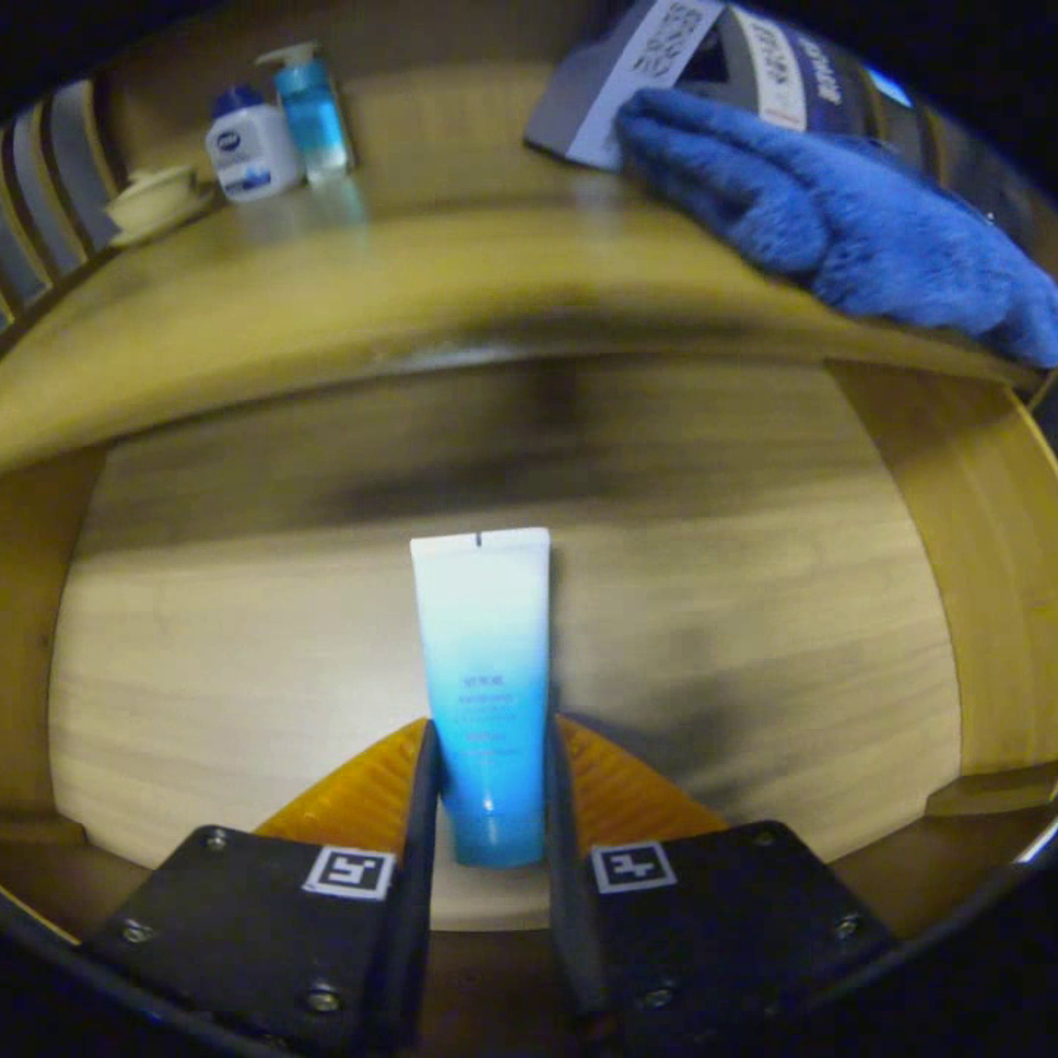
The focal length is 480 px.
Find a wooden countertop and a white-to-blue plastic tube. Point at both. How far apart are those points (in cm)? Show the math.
Wooden countertop: pixel (423, 296), depth ~ 10.5 cm
White-to-blue plastic tube: pixel (484, 678), depth ~ 12.7 cm
Difference in the image plane ~ 11.5 cm
Depth difference = 12.7 - 10.5 = 2.2 cm
Distance = sqrt(difference in the image plane**2 + depth difference**2) = sqrt(11.5**2 + 2.2**2) = 11.7 cm
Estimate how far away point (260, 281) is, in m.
0.124
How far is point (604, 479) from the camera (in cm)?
20.0
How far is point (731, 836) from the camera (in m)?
0.064
